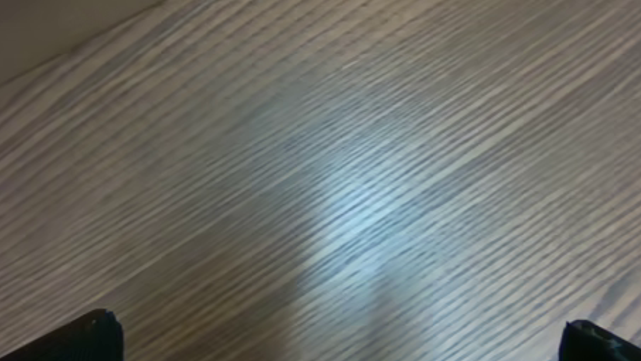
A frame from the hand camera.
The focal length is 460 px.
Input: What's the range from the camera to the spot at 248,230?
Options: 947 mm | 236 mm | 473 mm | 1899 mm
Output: 236 mm
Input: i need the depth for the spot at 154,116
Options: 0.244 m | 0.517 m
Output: 0.244 m
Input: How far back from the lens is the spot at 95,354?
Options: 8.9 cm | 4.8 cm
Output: 8.9 cm
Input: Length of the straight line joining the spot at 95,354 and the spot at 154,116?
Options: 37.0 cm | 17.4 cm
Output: 17.4 cm
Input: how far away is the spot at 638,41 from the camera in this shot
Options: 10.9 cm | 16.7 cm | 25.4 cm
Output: 25.4 cm
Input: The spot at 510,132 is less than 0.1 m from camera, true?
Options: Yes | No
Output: No
